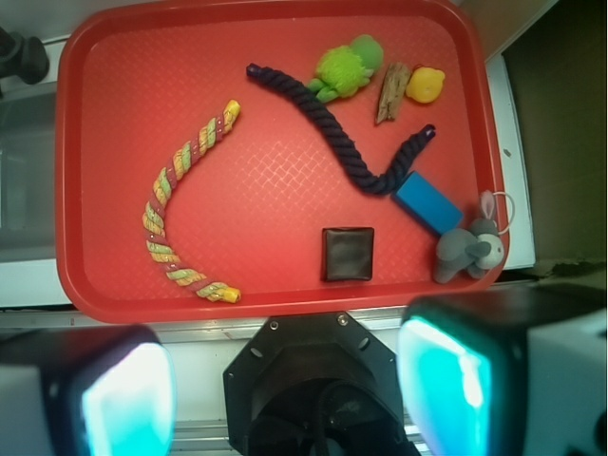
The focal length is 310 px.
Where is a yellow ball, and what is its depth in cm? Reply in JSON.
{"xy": [425, 85], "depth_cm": 27.6}
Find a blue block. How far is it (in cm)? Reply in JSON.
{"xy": [427, 202], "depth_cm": 27.3}
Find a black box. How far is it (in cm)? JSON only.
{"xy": [347, 255], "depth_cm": 26.4}
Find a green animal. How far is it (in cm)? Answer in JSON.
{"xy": [347, 66], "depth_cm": 27.2}
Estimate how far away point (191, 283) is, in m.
0.270
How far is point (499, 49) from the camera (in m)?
0.261
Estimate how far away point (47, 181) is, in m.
0.287
